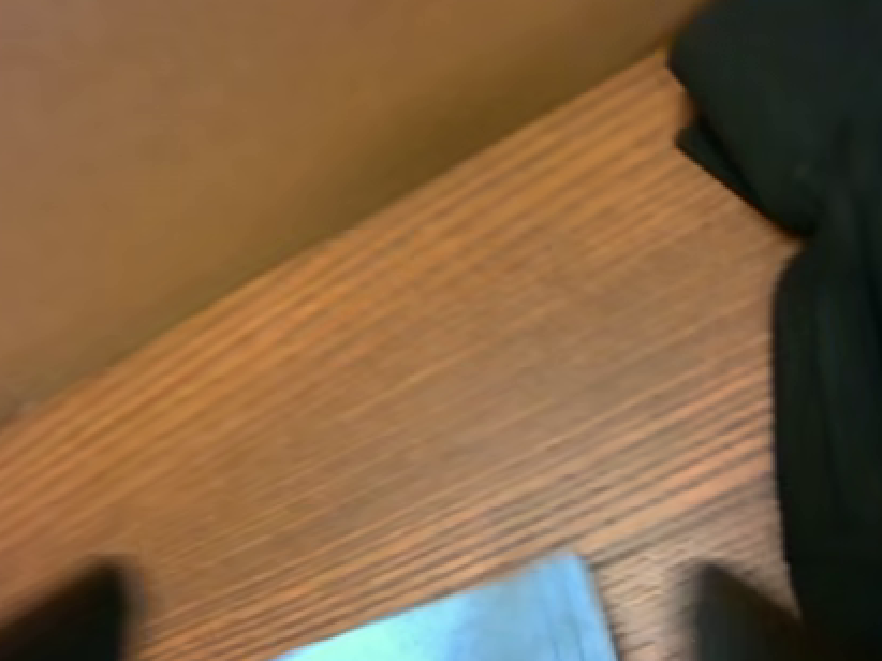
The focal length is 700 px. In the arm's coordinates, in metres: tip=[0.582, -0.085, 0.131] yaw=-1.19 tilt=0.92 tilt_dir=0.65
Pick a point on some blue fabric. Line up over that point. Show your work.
Blue fabric: at (492, 659)
Where the gripper would land: (555, 636)
Error right in the image ≈ -0.020 m
Error up in the image ≈ -0.007 m
Image right, in the arm's axes = (cos(yaw), sin(yaw)) = (cos(-1.19), sin(-1.19)) = (0.372, -0.928)
Image up, in the arm's axes = (-sin(yaw), cos(yaw)) = (0.928, 0.372)
Move = error right × image right + error up × image up = -0.020 × (0.372, -0.928) + (-0.007) × (0.928, 0.372) = (-0.014, 0.016) m
New position = tip + move = (0.582, -0.085) + (-0.014, 0.016) = (0.568, -0.069) m
Length of the move = √((-0.014)² + 0.016²) = 0.021 m
Lined up to begin with (within 0.02 m)? 0.021 ≥ 0.02, so no
